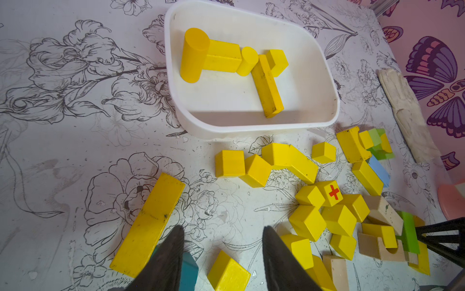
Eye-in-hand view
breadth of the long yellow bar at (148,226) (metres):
0.030
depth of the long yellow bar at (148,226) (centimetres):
16.4
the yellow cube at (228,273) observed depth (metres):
0.165
